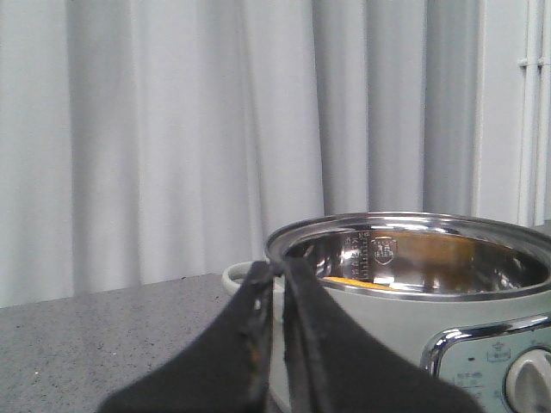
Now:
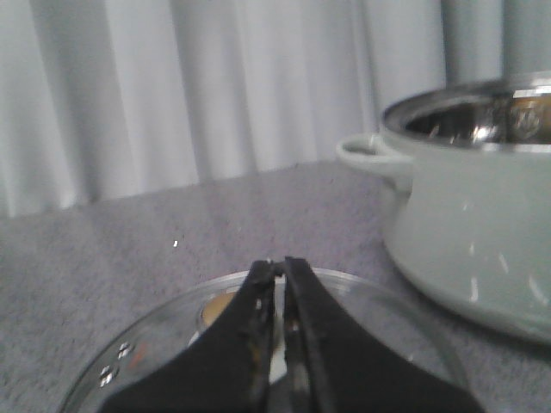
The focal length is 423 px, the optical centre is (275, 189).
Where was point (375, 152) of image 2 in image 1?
hidden
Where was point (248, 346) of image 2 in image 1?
on the gripper
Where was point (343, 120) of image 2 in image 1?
[232, 234]
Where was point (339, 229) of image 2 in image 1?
hidden
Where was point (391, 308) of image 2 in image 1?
out of view
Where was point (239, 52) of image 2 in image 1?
[133, 166]
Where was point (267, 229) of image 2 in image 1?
[146, 352]
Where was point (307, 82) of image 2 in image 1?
[199, 197]
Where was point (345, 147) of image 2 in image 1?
[230, 275]
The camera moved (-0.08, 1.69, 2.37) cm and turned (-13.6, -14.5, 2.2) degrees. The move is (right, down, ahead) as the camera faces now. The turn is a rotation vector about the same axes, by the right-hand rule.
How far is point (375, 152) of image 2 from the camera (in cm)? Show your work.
Match in image 1: hidden, so can't triangulate
Depth by eye: about 32.4 cm
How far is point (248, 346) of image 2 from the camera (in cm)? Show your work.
Match in image 1: it moves with the camera, so can't triangulate
Depth by eye: about 7.0 cm
